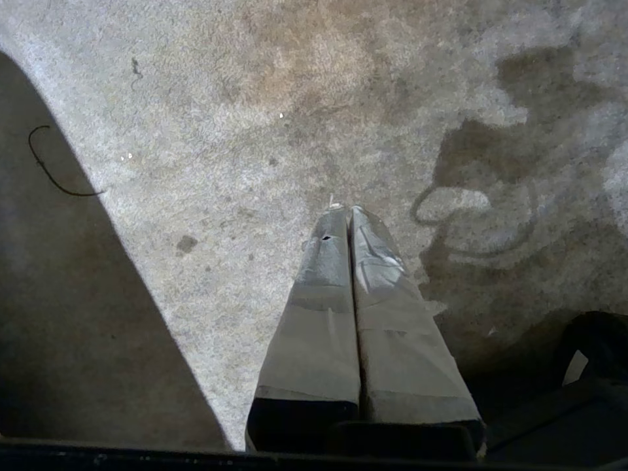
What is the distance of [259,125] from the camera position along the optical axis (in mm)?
440

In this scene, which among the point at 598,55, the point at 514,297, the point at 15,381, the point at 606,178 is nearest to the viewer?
the point at 598,55

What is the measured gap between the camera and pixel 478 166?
0.447 metres

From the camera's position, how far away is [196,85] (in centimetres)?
43.0

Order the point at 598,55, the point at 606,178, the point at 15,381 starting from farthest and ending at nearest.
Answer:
the point at 15,381
the point at 606,178
the point at 598,55

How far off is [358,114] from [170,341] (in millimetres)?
351

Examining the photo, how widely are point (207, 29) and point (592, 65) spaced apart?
37.7cm

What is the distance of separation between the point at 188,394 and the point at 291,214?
279mm

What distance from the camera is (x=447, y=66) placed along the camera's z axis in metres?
0.419

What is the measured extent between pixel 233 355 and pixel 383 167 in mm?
292

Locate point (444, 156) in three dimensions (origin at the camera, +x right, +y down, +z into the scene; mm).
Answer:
(136, -82, 446)

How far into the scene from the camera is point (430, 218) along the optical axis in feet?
1.529

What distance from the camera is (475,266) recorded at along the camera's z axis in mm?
482

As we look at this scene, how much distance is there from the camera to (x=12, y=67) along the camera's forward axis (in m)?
0.429

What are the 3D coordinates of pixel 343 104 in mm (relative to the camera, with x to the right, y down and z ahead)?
(30, -133, 432)

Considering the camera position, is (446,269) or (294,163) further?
(446,269)

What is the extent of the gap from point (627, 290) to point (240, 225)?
449 mm

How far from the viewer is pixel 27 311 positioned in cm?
51.3

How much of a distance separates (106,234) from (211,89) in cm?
20.5

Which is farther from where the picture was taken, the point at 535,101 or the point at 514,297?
the point at 514,297

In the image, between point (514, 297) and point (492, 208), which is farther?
point (514, 297)

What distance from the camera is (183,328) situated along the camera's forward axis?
20.27 inches

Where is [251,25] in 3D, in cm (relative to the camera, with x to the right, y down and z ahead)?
(-6.1, -20.4, 41.2)
